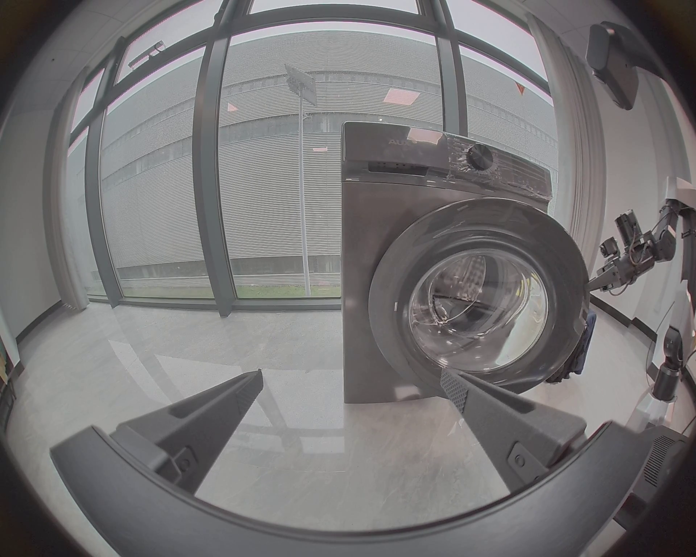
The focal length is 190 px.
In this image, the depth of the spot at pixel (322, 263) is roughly 119.5 centimetres.
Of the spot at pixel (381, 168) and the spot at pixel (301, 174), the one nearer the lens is the spot at pixel (381, 168).
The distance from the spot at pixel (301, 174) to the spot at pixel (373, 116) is 53.7 centimetres.
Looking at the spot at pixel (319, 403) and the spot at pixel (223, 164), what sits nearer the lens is the spot at pixel (319, 403).
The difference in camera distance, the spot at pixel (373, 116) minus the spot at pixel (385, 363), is 33.9 centimetres.
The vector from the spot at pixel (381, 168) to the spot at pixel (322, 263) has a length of 90.5 centimetres.
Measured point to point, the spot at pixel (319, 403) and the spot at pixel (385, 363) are 32.1 centimetres apart.
